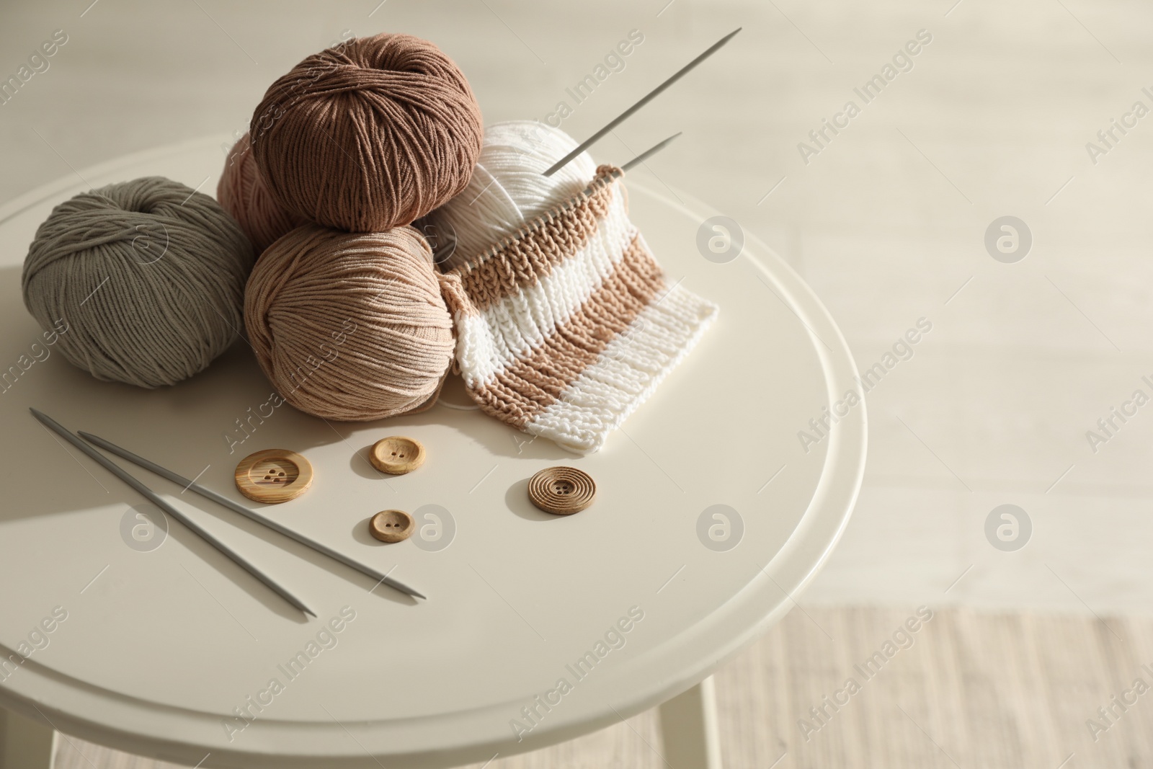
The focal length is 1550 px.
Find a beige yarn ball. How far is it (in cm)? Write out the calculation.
Position in the image: (351, 322)
Edges: (254, 271), (445, 372)
Span in pixels = sqrt((445 - 254)**2 + (372 - 271)**2) = 216 px
Physical span ~ 9.2 cm
Distance from the camera = focal length * physical span / span in pixels = 1550 * 9.2 / 216 = 66.0 cm
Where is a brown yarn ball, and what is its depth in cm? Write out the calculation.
Position in the image: (369, 134)
Edges: (256, 159), (480, 109)
Span in pixels = sqrt((480 - 256)**2 + (159 - 109)**2) = 230 px
Physical span ~ 9.6 cm
Distance from the camera = focal length * physical span / span in pixels = 1550 * 9.6 / 230 = 64.7 cm
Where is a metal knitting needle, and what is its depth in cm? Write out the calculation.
Position in the image: (251, 513)
Edges: (78, 430), (424, 596)
Span in pixels = sqrt((424 - 78)**2 + (596 - 430)**2) = 384 px
Physical span ~ 16.3 cm
Distance from the camera = focal length * physical span / span in pixels = 1550 * 16.3 / 384 = 65.8 cm
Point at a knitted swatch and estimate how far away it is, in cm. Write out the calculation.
Position in the image: (570, 321)
Edges: (501, 420), (634, 226)
Span in pixels = sqrt((634 - 501)**2 + (420 - 226)**2) = 235 px
Physical span ~ 11.0 cm
Distance from the camera = focal length * physical span / span in pixels = 1550 * 11.0 / 235 = 72.6 cm
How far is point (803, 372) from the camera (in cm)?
74.6
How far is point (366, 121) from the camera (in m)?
0.639
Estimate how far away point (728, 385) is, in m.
0.738
